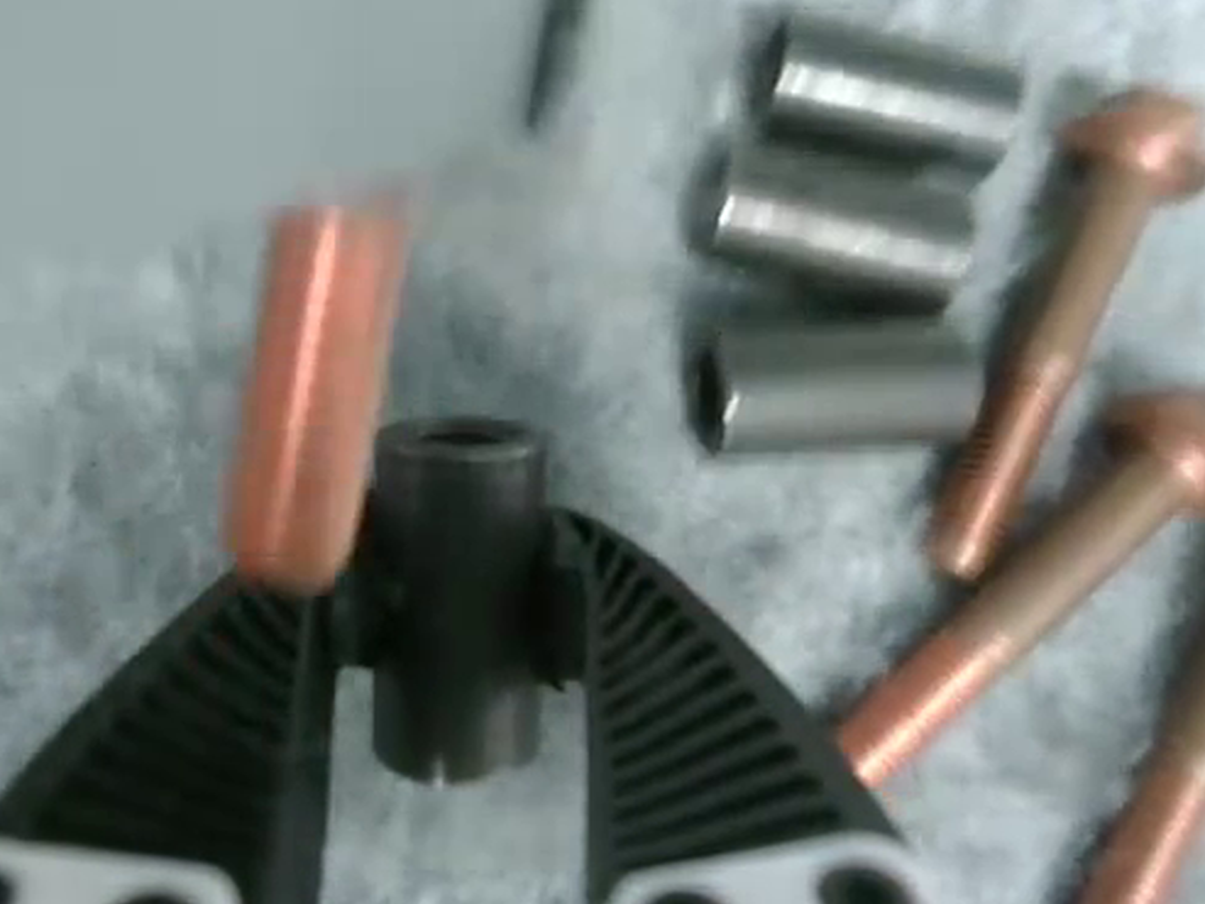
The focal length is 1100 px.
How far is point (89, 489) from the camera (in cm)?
13.5
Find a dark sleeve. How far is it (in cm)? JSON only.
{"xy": [450, 653], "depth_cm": 11.2}
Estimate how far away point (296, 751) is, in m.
0.090
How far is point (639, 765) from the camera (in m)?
0.087
